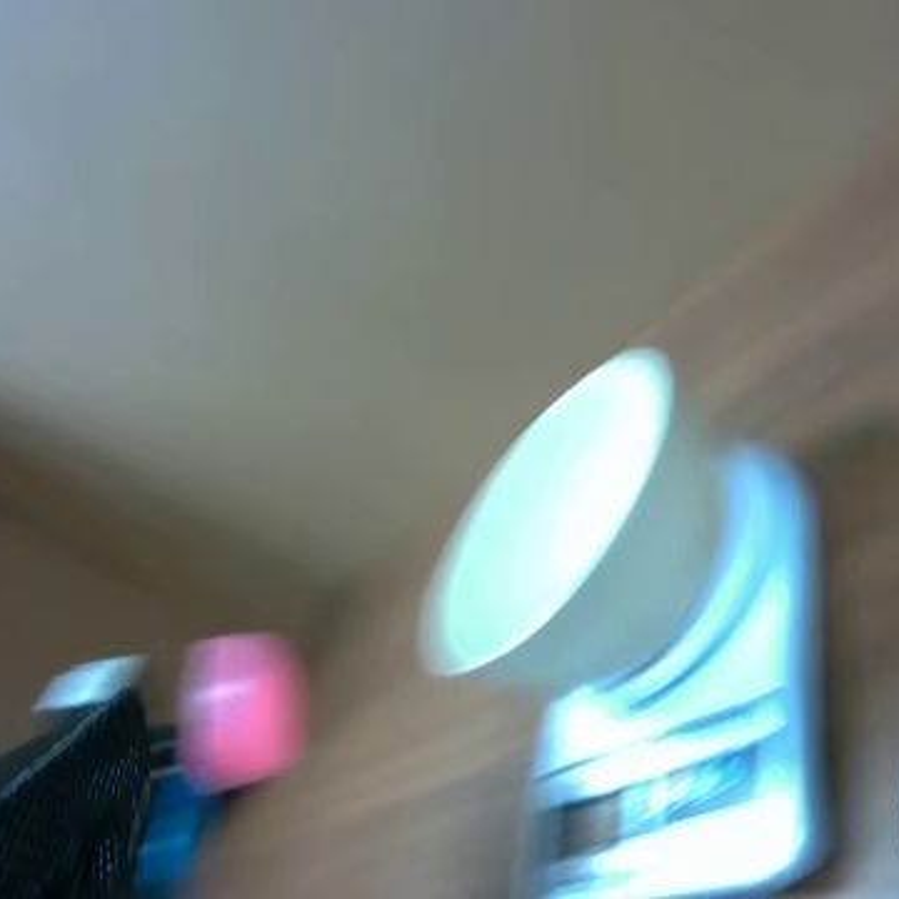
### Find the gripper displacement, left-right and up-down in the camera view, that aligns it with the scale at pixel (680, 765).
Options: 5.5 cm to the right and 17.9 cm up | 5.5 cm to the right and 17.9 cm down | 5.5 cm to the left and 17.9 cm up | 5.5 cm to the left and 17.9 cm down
5.5 cm to the right and 17.9 cm down

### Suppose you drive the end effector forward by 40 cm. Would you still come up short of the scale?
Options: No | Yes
No

